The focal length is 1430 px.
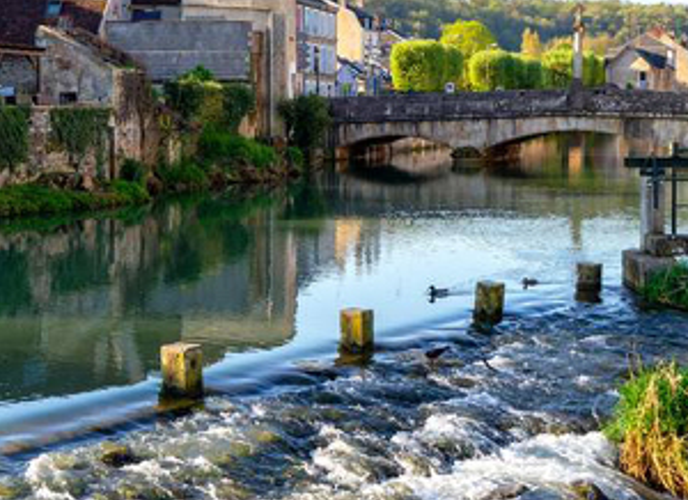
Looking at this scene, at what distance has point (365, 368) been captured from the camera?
1565 centimetres

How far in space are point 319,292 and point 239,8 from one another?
29.5 meters

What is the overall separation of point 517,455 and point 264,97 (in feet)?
129

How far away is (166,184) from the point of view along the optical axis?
135 ft

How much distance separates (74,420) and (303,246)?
1613 centimetres

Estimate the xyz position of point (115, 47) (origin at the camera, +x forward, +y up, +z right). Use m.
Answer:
(45.64, 6.56, -7.36)

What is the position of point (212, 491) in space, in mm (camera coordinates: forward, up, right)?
(10657, -1806, -986)

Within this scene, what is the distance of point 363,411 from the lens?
13468 mm

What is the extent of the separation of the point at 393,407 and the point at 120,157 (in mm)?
25840

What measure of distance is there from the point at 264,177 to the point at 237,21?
595cm

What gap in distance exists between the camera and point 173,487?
10.7 metres

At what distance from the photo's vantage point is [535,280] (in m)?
22.7

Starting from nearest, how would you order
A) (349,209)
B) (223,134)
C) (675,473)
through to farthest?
(675,473) → (349,209) → (223,134)

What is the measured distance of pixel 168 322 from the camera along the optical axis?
1949 centimetres

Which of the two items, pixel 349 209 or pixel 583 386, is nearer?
pixel 583 386

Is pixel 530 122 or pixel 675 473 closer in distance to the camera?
pixel 675 473

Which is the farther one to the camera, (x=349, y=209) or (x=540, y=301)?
(x=349, y=209)

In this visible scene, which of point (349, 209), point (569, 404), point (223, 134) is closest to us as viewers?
point (569, 404)

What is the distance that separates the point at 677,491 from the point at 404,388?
12.6 feet

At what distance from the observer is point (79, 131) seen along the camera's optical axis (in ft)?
118

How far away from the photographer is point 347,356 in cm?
1623

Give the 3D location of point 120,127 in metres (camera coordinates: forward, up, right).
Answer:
(38.46, 3.34, -6.08)

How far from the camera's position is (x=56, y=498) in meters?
10.4
